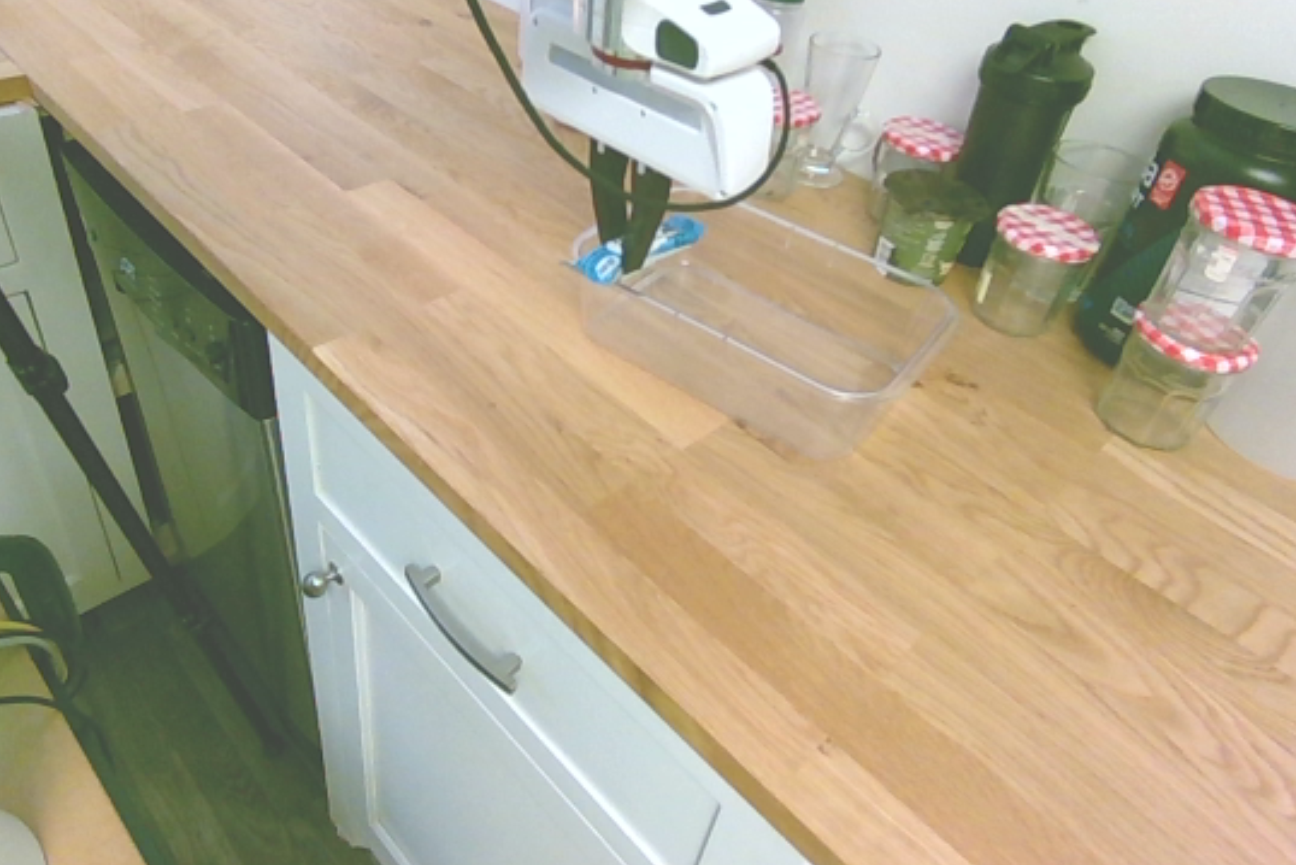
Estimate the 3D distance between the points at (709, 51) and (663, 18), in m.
0.035
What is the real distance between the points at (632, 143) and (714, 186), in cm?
7.1
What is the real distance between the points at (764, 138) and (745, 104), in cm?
3.1
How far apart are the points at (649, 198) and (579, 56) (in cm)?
10.5
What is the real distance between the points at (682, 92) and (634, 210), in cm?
10.8
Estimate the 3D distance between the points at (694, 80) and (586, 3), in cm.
8.2
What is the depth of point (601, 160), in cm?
65.9
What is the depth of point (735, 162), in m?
0.562
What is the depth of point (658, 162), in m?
0.608
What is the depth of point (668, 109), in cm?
58.6
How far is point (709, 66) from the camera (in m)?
0.527
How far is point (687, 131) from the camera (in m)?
0.578
